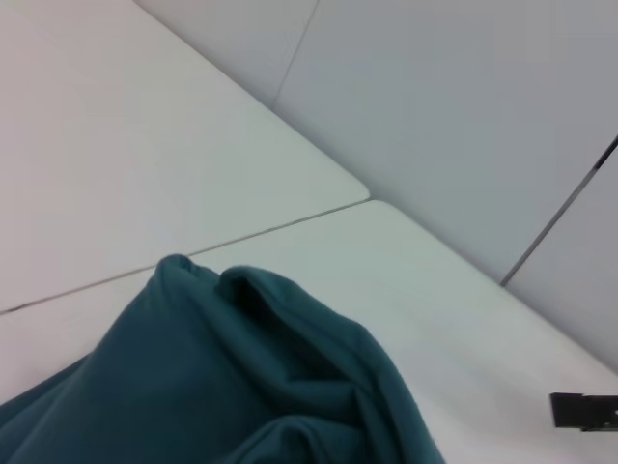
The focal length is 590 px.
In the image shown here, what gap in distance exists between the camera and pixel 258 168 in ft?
2.10

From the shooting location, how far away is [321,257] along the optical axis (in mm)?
549

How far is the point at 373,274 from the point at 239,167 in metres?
0.18

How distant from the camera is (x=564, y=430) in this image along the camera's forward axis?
49.3cm

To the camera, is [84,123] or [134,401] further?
[84,123]

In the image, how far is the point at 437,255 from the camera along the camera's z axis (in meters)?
0.66

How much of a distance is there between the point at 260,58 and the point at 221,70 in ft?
0.22

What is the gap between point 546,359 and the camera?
577 millimetres

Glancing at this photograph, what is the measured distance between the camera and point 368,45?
2.343ft

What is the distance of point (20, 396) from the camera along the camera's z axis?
309 mm

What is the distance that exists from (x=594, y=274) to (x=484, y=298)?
0.12 meters

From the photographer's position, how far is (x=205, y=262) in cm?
46.7

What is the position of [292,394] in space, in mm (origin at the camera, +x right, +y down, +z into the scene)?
(-6, 95, 354)

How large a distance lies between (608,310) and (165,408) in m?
0.49

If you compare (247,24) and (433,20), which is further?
(247,24)

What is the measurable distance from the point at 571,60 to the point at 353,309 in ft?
1.11

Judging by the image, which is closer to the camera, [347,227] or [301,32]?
[347,227]

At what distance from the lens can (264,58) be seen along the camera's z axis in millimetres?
802

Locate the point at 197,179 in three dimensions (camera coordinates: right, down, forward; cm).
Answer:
(-10.1, -5.5, 56.6)

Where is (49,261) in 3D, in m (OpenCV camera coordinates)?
(-0.169, 0.017, 0.396)

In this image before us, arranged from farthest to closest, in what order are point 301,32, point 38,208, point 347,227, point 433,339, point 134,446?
1. point 301,32
2. point 347,227
3. point 433,339
4. point 38,208
5. point 134,446

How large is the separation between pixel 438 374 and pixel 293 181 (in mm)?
273

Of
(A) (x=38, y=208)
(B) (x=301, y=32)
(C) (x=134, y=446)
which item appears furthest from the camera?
(B) (x=301, y=32)
